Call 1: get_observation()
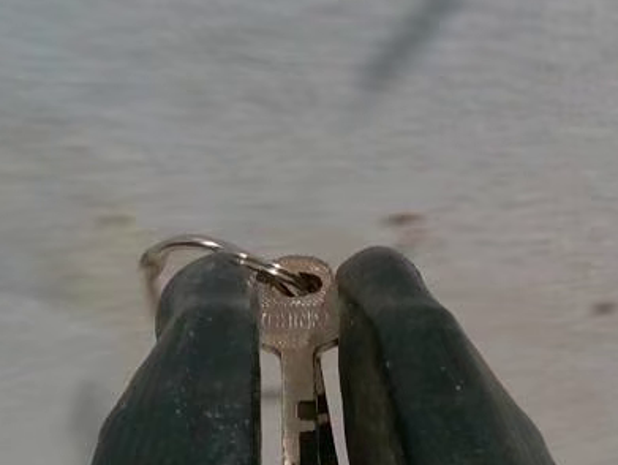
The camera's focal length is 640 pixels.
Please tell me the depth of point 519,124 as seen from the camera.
126 mm.
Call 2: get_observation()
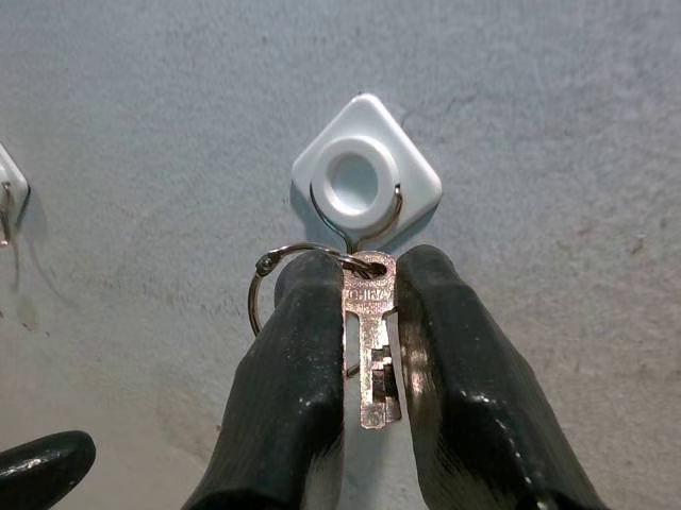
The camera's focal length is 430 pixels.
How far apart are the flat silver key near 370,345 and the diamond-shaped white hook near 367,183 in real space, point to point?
53 mm.
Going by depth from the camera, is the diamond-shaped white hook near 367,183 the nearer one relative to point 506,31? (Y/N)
N.
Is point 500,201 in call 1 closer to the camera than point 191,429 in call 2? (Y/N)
Y.
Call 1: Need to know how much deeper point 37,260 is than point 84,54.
25 mm.
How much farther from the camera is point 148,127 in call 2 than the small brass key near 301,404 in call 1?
89 mm.
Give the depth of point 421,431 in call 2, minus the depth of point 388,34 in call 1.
-44 mm.
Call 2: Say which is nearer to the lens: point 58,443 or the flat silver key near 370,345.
The flat silver key near 370,345.
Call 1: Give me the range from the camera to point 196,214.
137 mm.
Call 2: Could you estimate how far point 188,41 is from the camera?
174 mm.
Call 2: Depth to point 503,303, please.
131 mm.
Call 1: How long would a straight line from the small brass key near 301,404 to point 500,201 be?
59 mm.
